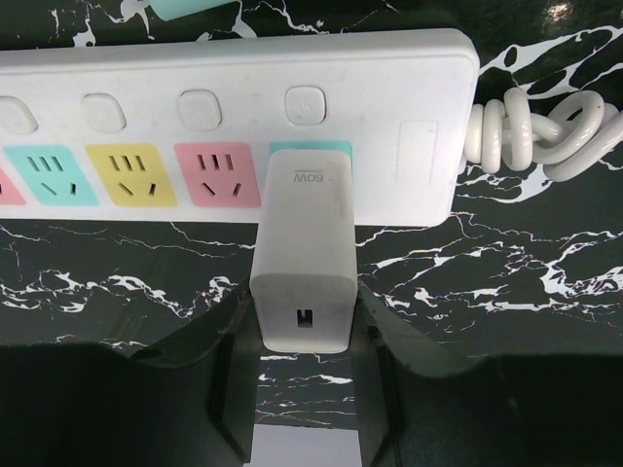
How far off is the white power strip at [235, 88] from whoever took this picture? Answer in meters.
Approx. 0.141 m.

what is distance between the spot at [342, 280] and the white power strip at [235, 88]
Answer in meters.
Approx. 0.083 m.

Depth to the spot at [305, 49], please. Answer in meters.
Approx. 0.131 m.

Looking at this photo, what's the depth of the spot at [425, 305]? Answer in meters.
Approx. 0.259 m.

